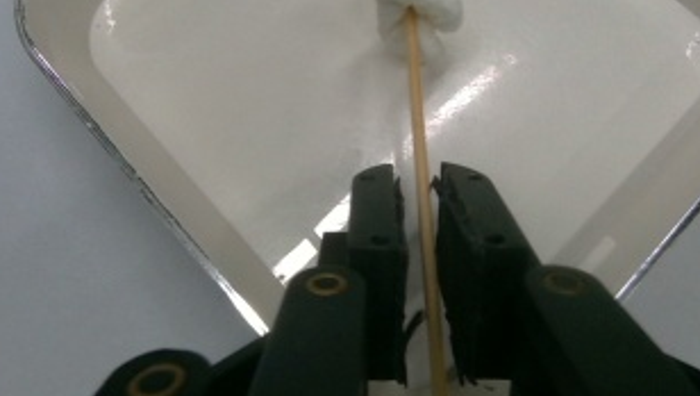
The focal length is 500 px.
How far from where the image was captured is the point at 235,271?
108mm

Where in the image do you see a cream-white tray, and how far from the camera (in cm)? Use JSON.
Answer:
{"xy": [67, 7], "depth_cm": 12.3}

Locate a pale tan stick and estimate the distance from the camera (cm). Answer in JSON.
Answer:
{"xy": [419, 121], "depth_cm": 10.1}

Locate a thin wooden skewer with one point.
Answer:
[426,235]

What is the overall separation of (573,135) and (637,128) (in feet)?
0.06

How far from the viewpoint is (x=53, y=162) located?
4.74 inches

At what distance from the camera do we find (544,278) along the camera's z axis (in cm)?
6.8

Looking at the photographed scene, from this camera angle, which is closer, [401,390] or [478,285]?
[478,285]

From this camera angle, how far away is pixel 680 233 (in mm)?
118

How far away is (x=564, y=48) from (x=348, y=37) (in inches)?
2.32

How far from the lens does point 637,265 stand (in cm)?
11.5

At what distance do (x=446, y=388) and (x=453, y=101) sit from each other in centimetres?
6.9

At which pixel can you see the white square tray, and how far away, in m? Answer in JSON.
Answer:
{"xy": [219, 205], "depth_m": 0.116}

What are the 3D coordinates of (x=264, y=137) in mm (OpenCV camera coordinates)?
(-21, -15, 121)

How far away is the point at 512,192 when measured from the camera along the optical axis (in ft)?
0.39

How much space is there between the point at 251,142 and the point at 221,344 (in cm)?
4.7

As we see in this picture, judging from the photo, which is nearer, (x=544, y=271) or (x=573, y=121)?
(x=544, y=271)

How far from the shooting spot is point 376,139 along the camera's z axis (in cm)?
12.2

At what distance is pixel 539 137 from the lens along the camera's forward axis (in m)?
0.12

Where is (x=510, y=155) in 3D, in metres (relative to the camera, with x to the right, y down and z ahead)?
(0.040, -0.011, 0.121)
